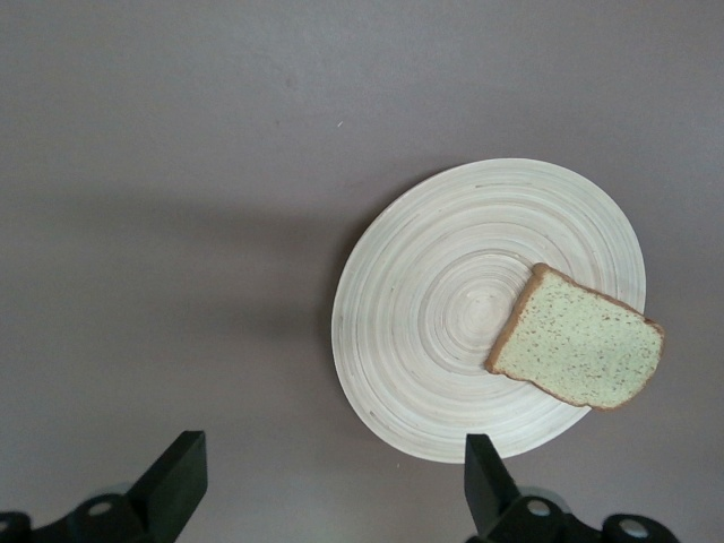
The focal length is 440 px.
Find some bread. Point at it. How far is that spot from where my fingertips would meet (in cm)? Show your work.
Where the fingertips would meet: at (338, 442), depth ≈ 16.4 cm
Bread: at (571, 339), depth ≈ 41.0 cm
Forward = object depth - fingertip depth = 41.0 - 16.4 = 24.6 cm
Right of the fingertips ≈ 20.4 cm
Down from the fingertips ≈ -0.3 cm
Distance = √(forward² + right² + down²) = √(24.6² + 20.4² + (-0.3)²) = 32.0 cm
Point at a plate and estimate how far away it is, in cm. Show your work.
Position in the image: (436, 274)
Opposite edges: (404, 452), (559, 166)
Span in the image = √((559 - 404)² + (452 - 166)²) = 325 px
True span ≈ 29.8 cm
Distance from the camera = focal length · true span / span in the image = 440 · 29.8 / 325 = 40.3 cm
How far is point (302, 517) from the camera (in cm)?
48.7
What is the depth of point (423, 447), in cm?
43.4
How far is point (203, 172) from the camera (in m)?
0.357
